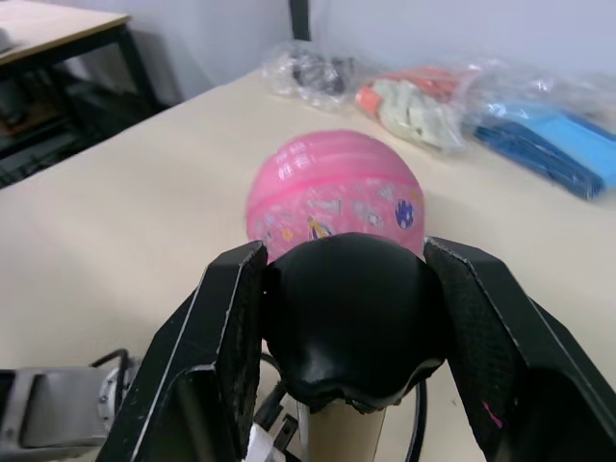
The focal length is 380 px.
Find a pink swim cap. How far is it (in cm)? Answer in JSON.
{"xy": [334, 182], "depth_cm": 31.8}
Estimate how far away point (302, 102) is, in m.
0.758
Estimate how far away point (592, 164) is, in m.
0.476
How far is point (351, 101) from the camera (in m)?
0.705
